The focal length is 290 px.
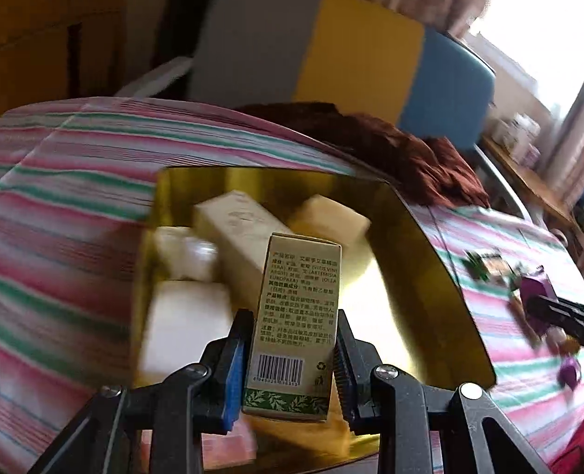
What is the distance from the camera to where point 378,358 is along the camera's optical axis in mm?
84

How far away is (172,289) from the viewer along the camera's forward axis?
0.204 meters

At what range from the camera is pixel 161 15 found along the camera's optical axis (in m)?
0.874

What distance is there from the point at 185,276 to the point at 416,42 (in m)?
1.039

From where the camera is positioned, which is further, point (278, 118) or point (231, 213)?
point (278, 118)

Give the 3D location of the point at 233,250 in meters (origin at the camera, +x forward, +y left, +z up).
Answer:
(0.222, 0.046, -0.010)

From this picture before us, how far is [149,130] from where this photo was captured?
403mm

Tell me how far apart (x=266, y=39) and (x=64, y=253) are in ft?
2.886

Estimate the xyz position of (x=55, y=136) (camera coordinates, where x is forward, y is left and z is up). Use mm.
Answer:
(340, 403, 174)

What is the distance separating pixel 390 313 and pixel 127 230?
0.287 metres

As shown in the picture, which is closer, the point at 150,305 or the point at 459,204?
the point at 150,305

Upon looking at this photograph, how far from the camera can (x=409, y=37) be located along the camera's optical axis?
2.474 ft

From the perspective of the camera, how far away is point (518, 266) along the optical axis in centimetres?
38.8

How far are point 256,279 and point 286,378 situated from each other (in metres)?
0.131

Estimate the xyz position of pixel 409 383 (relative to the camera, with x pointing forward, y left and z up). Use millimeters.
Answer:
(68, -33, -41)

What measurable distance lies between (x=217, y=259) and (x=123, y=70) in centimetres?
137.5

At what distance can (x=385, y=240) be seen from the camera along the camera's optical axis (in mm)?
350

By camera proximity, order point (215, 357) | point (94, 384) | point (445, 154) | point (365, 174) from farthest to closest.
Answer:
point (445, 154), point (365, 174), point (94, 384), point (215, 357)

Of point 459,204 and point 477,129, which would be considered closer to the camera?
point 459,204

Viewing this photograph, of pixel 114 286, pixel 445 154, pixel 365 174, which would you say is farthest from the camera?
pixel 445 154

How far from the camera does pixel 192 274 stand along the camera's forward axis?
0.222 m

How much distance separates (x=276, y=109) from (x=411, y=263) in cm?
51.3

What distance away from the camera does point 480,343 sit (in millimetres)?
205
